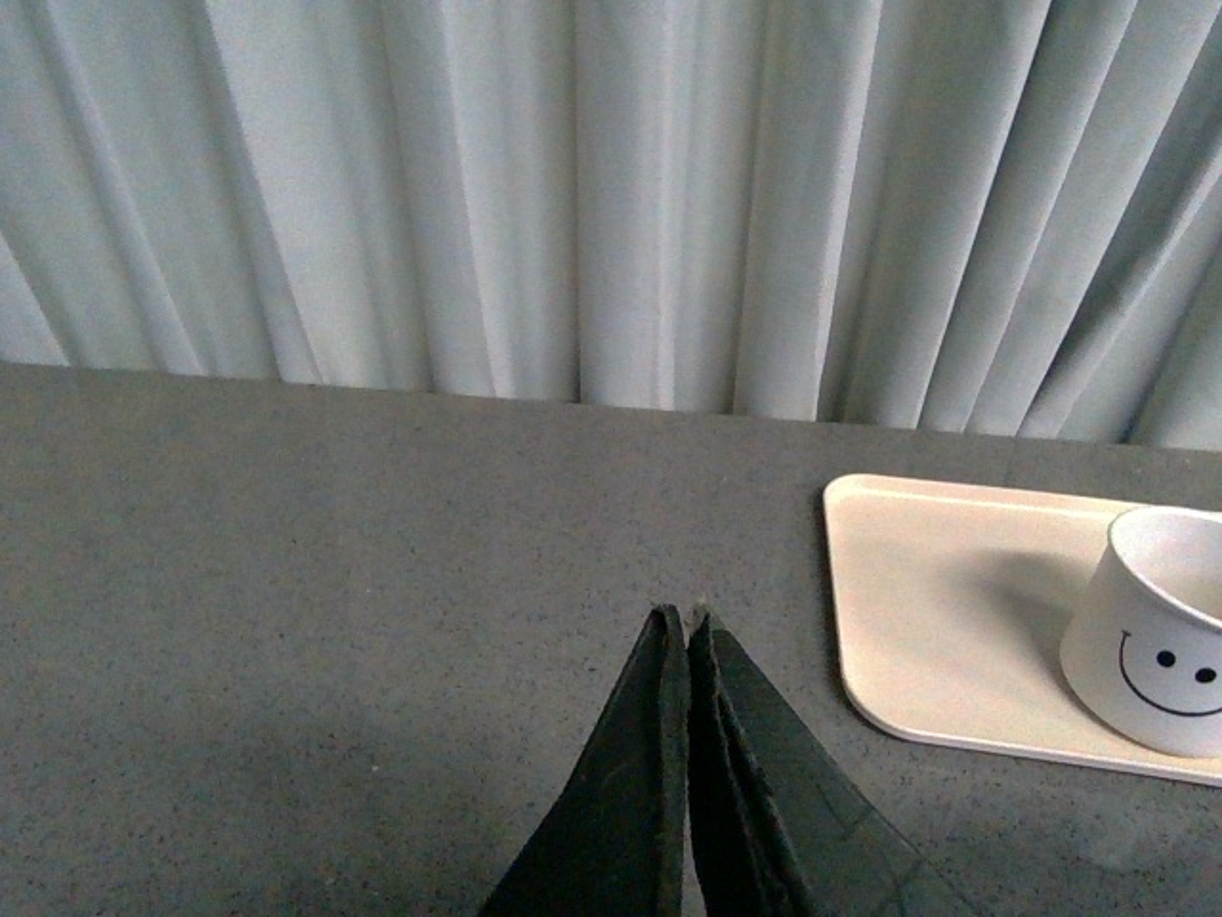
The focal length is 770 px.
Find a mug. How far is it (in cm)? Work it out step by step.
Pixel: (1142, 639)
Opposite edges: (1140, 507), (1140, 742)
Size in the image = 742 − 507 = 235 px
Physical size ≈ 11.0 cm
Depth = focal length × physical size / size in the image = 770 × 11.0 / 235 = 36.0 cm
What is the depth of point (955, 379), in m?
0.58
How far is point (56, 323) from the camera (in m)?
0.67
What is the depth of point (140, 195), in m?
0.58
